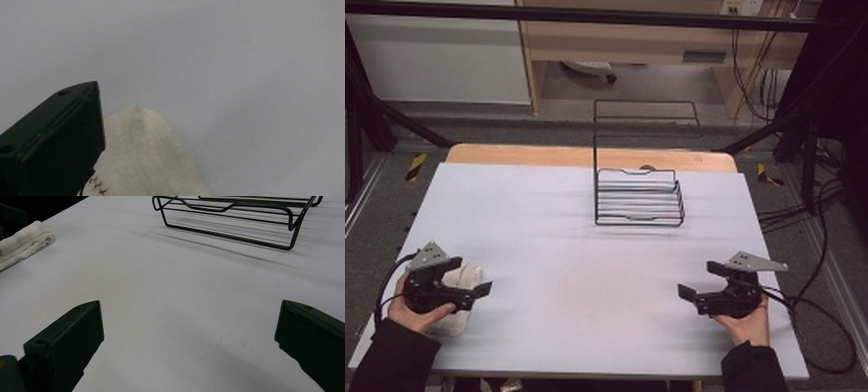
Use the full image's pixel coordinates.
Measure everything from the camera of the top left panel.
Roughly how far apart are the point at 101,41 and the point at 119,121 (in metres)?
0.055

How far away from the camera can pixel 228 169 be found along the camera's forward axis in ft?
0.490

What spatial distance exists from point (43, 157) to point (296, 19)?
0.613 feet

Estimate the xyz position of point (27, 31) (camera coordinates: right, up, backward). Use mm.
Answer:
(-86, 40, -193)

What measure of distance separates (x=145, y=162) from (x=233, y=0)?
12.8 centimetres

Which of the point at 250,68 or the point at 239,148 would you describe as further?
the point at 250,68

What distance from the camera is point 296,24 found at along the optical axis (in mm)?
199

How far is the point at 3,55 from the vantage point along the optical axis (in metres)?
0.184

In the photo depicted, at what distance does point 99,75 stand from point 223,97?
0.070 m

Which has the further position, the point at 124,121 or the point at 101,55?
the point at 101,55

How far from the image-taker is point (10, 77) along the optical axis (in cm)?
17.6

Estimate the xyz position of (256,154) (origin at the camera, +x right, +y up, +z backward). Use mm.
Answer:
(42, -28, -153)

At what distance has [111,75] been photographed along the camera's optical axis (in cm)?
17.7

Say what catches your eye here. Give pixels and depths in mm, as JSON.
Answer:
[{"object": "cloth", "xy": [149, 182], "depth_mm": 147}]

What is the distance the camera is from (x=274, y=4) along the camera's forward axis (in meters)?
0.209

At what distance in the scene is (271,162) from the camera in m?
0.151

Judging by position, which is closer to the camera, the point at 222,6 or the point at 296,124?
the point at 296,124

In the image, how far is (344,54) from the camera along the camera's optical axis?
0.186 m
